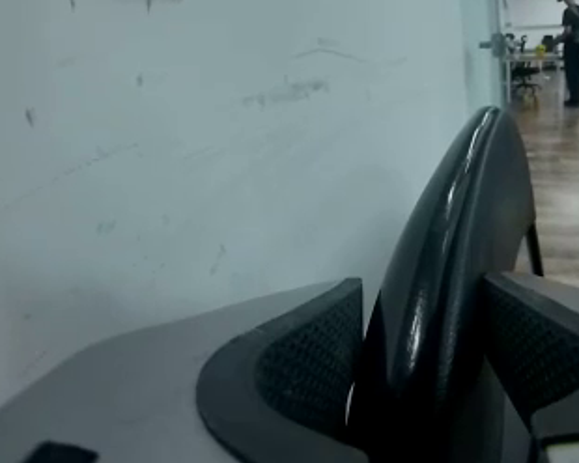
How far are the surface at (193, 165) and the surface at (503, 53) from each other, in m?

~0.829 metres

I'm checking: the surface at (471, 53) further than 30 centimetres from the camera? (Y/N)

Y

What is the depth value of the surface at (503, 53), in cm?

~51.3 centimetres

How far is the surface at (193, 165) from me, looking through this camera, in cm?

~19.3 centimetres

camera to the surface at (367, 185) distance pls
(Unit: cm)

~34.8 centimetres

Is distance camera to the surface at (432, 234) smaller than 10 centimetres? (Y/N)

Y

